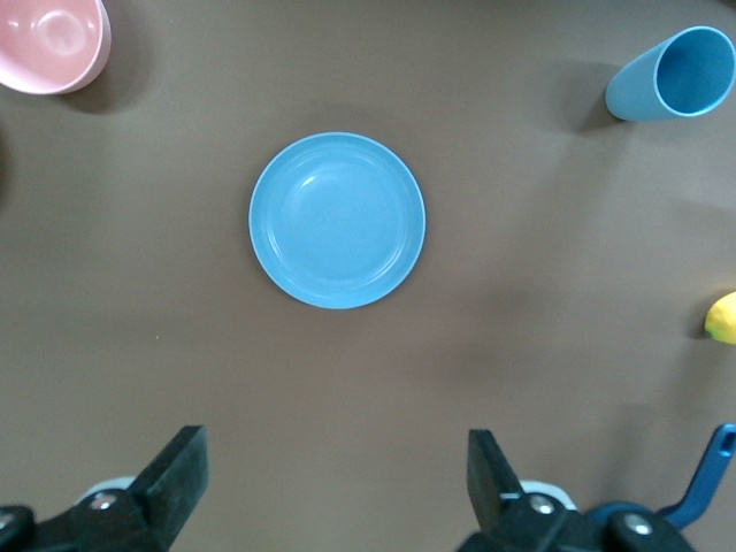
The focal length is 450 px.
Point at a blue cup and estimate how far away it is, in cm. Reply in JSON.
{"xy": [679, 79], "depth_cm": 46.7}
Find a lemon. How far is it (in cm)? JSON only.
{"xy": [714, 327], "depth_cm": 54.8}
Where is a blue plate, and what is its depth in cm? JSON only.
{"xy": [336, 221], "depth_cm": 52.1}
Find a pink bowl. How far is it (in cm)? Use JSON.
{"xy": [54, 40], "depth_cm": 46.8}
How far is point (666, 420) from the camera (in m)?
0.598
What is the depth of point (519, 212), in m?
0.534
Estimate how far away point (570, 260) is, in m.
0.548
